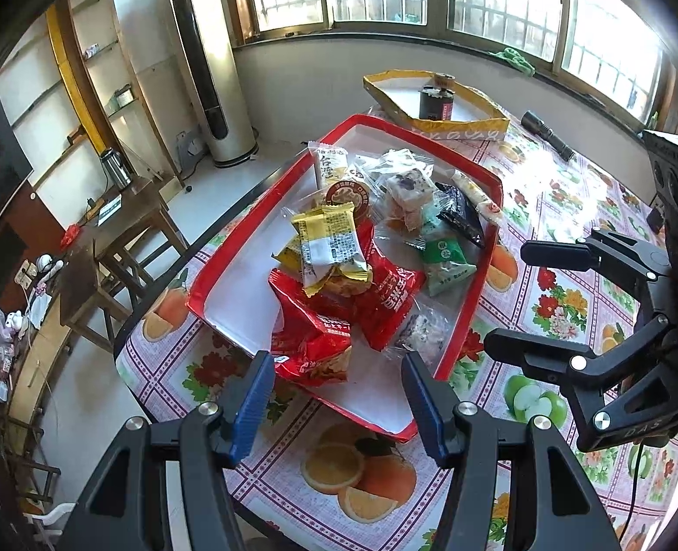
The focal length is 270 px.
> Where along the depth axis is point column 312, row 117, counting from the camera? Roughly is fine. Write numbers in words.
one hundred sixty centimetres
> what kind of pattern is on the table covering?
it's printed with flowers and fruit, along with bands of a pinkish-purple grid.
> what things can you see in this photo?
there's a tray of packaged snacks, a shallow box with a can-like container in it, a flashlight, a covered table, wooden stools, shelves, windows and black gripper parts.
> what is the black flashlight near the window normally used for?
lighting up dark places
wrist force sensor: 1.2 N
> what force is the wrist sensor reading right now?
the wrist force sensor reads 1.2 N.
